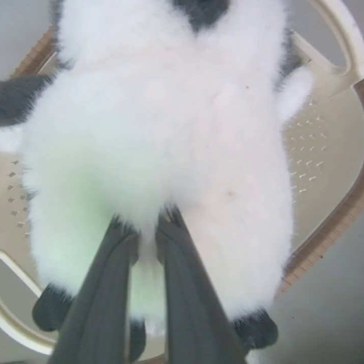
the point at <356, 277> depth beyond the point at <11, 218> = 4.4 inches
the point at <339, 339> depth beyond the point at <309, 118> = 4.5 inches
the point at <330, 154> or the point at <362, 116> farther away = the point at <330, 154>
Distance (the point at <339, 339>, the point at <362, 116>) = 12.0 inches
real distance the point at <309, 118> to the point at <331, 112> = 1.1 inches
the point at <331, 112> camera range = 7.7 inches
